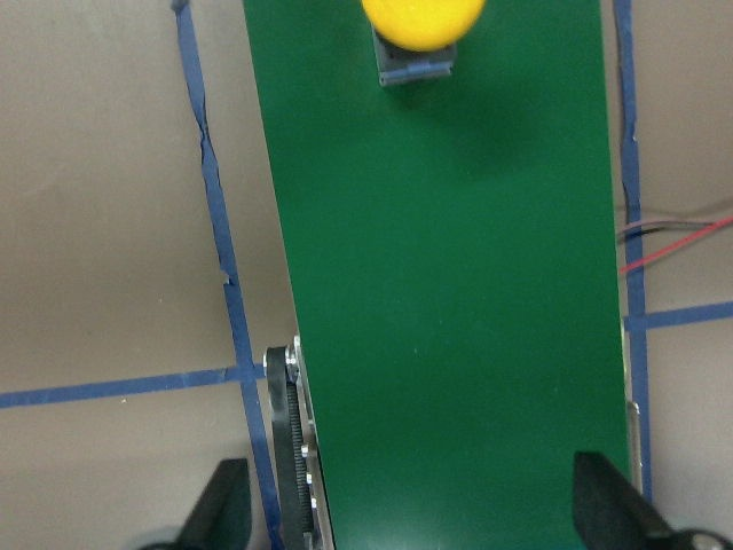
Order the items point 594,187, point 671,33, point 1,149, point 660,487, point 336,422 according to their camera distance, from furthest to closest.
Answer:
point 660,487 > point 1,149 > point 671,33 > point 336,422 > point 594,187

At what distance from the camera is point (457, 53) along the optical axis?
22.6 centimetres

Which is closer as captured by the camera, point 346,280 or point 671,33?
point 346,280

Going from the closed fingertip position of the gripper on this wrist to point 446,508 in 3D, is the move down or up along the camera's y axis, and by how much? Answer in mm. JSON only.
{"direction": "down", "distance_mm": 59}

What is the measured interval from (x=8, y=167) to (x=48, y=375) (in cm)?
12.9

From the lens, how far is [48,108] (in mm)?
304

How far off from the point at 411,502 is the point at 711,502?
0.700 feet

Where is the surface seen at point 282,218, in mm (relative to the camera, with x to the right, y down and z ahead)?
(-39, -25, 238)

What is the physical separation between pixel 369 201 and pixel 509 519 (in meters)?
0.17

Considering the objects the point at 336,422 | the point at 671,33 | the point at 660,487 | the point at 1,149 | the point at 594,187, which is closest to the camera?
the point at 594,187

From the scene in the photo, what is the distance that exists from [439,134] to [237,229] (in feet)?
0.46

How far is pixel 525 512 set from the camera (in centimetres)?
26.5

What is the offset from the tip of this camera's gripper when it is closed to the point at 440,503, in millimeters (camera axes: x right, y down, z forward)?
(24, 56, 105)

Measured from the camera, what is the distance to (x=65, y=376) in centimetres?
33.4

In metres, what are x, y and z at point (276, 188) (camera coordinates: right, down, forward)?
(-0.041, -0.038, 0.236)

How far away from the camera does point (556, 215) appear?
0.24 meters

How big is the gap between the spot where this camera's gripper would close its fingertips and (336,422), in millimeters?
102

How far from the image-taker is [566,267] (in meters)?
0.24

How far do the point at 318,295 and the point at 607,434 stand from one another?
0.15 m

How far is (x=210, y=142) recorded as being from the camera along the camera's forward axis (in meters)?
0.31

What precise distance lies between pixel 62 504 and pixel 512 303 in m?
0.32

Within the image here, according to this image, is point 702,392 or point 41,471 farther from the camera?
point 41,471

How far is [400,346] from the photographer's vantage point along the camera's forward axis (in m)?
0.25

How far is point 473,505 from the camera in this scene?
26.5 centimetres

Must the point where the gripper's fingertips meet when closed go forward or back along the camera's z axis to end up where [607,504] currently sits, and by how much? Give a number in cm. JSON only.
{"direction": "back", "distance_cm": 3.7}

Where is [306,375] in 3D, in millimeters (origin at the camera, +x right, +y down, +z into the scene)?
(-30, 48, 253)

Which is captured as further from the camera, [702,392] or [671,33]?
[702,392]
